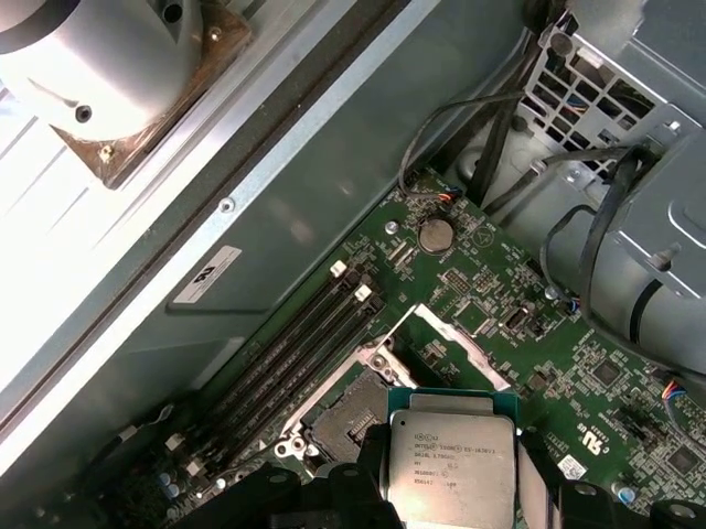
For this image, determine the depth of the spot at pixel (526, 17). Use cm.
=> 21.7 centimetres.
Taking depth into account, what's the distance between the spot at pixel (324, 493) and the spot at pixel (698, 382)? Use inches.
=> 8.8 inches.
